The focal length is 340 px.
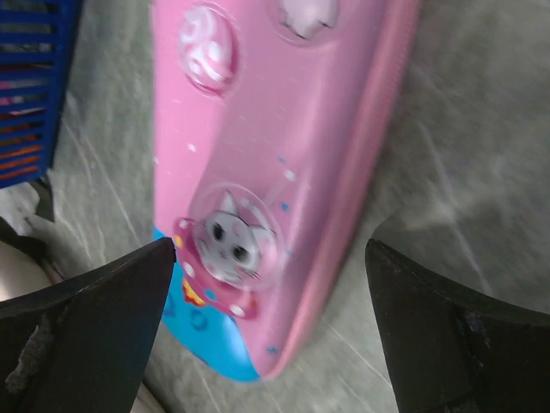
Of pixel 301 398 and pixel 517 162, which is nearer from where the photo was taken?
pixel 517 162

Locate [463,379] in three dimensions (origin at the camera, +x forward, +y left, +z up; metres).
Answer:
(0.069, -0.038, -0.036)

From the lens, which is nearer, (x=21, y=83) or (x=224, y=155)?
(x=224, y=155)

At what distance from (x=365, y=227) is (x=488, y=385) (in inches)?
3.55

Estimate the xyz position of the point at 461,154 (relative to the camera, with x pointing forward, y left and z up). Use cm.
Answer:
(12.0, -6.4, 1.8)

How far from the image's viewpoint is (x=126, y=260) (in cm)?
11.4

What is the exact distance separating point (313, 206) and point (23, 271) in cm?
38.6

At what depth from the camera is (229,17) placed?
0.120 m

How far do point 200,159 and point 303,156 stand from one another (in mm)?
51

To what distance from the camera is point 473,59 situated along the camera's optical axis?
0.364 ft

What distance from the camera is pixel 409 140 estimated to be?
129mm

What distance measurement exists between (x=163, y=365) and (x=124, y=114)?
0.222m

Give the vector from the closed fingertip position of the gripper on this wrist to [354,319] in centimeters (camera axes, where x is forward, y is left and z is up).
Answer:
(1.7, -4.1, -3.8)

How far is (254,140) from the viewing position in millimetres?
127

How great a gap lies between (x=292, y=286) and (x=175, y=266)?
0.216 feet

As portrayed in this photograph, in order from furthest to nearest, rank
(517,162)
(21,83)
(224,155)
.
1. (21,83)
2. (224,155)
3. (517,162)

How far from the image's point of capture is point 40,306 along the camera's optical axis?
0.242 feet

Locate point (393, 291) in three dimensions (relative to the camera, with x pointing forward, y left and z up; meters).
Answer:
(0.112, -0.037, -0.029)

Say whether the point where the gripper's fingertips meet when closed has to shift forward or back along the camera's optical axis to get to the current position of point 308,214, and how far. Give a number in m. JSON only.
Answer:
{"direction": "back", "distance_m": 0.026}

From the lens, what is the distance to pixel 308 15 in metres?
0.103

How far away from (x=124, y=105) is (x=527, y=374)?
10.14 inches

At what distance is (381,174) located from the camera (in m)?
0.140

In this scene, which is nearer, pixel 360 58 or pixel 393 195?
pixel 360 58

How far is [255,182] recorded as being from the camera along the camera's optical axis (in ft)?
0.428

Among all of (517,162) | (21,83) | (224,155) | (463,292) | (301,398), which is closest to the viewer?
(463,292)

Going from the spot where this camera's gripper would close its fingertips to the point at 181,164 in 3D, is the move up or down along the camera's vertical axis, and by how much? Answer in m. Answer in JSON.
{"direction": "up", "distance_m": 0.037}

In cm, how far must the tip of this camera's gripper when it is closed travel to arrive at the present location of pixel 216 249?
2.4
